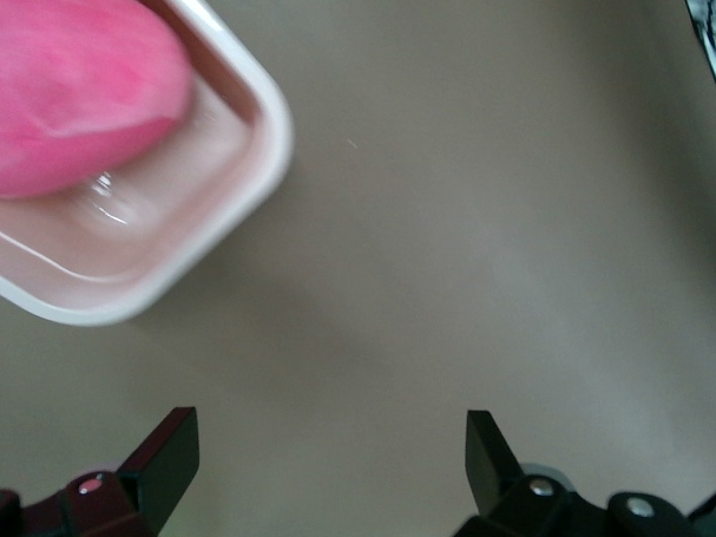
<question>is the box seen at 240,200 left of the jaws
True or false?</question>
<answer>true</answer>
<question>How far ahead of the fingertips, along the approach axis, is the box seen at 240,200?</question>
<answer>7.6 inches</answer>
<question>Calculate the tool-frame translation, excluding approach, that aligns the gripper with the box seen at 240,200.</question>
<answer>3.3 inches to the left, 3.2 inches up</answer>
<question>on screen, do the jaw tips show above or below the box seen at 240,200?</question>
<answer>below</answer>
